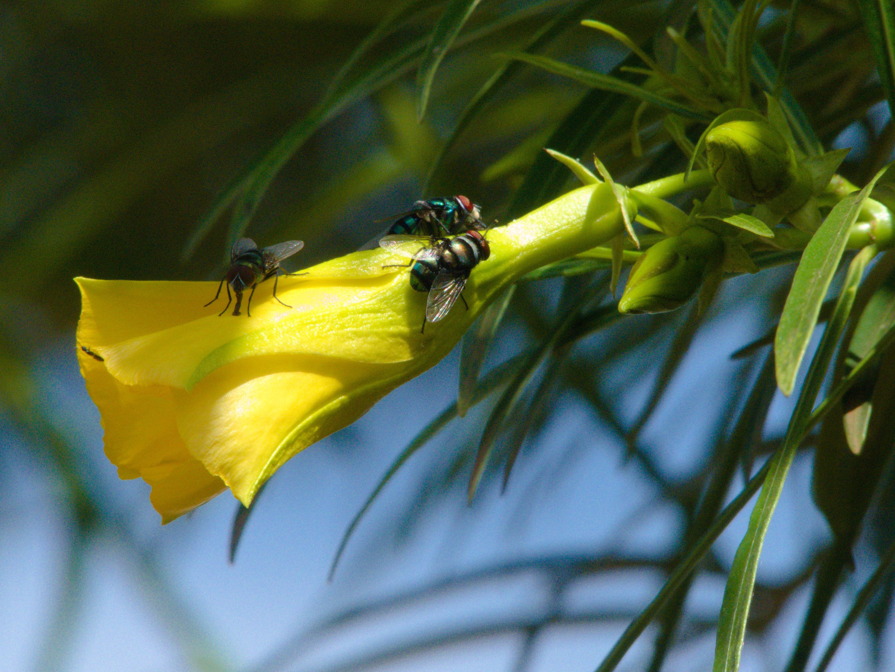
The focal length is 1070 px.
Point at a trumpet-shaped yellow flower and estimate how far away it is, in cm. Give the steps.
Location: (286, 357)
Opposite edges: (103, 424), (622, 223)
Span in pixels = sqrt((622 - 103)^2 + (424 - 223)^2) = 557 px
Actual span ≈ 5.0 cm
Distance from the camera = focal length * actual span / span in pixels = 1070 * 5.0 / 557 = 9.6 cm
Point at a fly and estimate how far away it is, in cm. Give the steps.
Location: (435, 219)
Opposite edges: (361, 248), (480, 209)
Span in pixels = sqrt((480 - 361)^2 + (248 - 209)^2) = 125 px
Actual span ≈ 1.4 cm
Distance from the camera = focal length * actual span / span in pixels = 1070 * 1.4 / 125 = 12.0 cm
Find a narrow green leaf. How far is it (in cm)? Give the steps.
Location: (425, 437)
Opposite edges: (329, 579), (529, 350)
Span in pixels = sqrt((529 - 329)^2 + (579 - 350)^2) = 304 px
Actual span ≈ 3.9 cm
Distance from the camera = focal length * actual span / span in pixels = 1070 * 3.9 / 304 = 13.7 cm
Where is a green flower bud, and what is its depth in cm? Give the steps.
Location: (671, 271)
Opposite edges: (619, 311), (717, 234)
Span in pixels = sqrt((717 - 619)^2 + (311 - 234)^2) = 125 px
Actual span ≈ 1.1 cm
Distance from the camera = focal length * actual span / span in pixels = 1070 * 1.1 / 125 = 9.4 cm
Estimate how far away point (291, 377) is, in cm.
9.4
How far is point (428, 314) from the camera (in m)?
0.099
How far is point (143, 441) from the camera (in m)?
0.099
